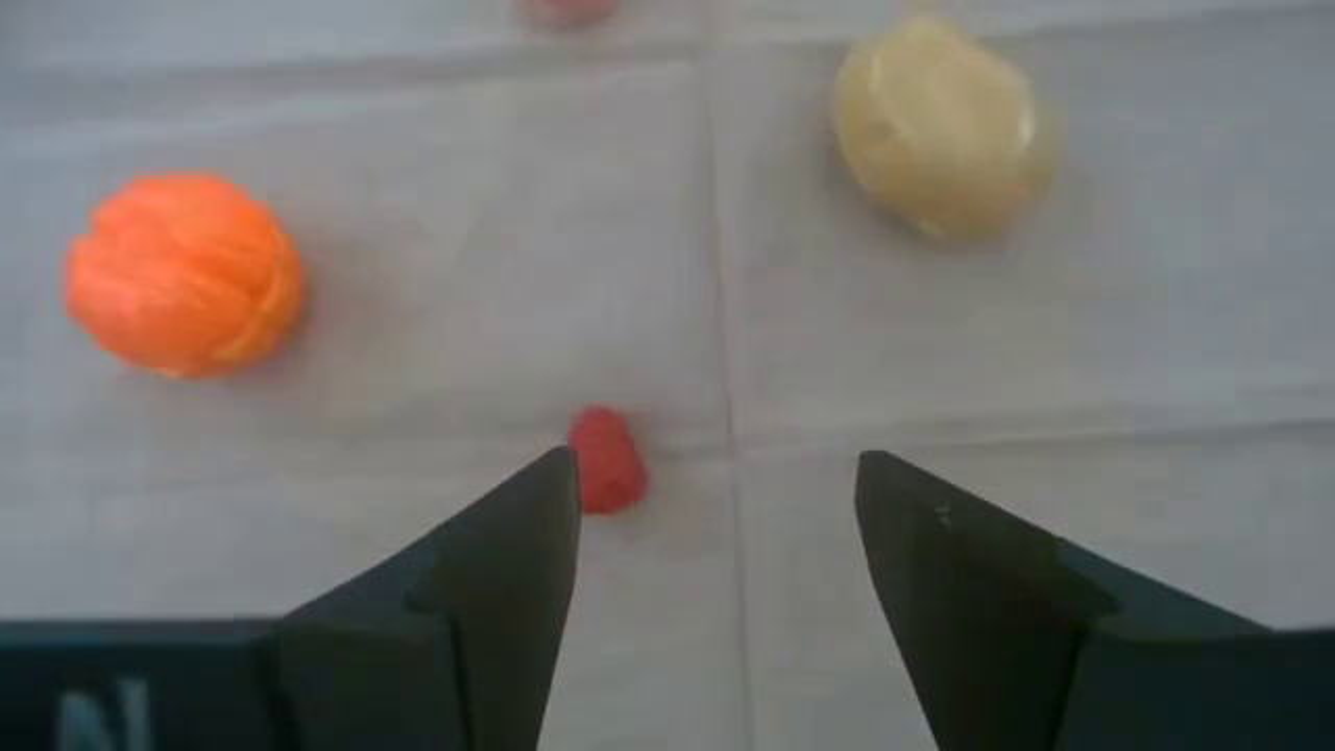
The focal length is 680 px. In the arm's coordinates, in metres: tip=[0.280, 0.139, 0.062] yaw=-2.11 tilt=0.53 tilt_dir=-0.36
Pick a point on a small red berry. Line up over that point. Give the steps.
Small red berry: pixel (608, 459)
Going straight down, the gripper lands at: (733, 483)
Gap right in the picture ≈ -0.030 m
Gap up in the picture ≈ 0.005 m
Picture right, in the arm's axes = (cos(yaw), sin(yaw)) = (cos(-2.11), sin(-2.11)) = (-0.513, -0.858)
Picture up, in the arm's axes = (-sin(yaw), cos(yaw)) = (0.858, -0.513)
Move = gap right * picture right + gap up * picture up = -0.030 * (-0.513, -0.858) + 0.005 * (0.858, -0.513) = (0.020, 0.023) m
Target = tip + move = (0.280, 0.139) + (0.020, 0.023) = (0.300, 0.162) m
Distance to move = sqrt(0.020^2 + 0.023^2) = 0.030 m
Lined up already (within 0.02 m)? 0.030 >= 0.02, so no
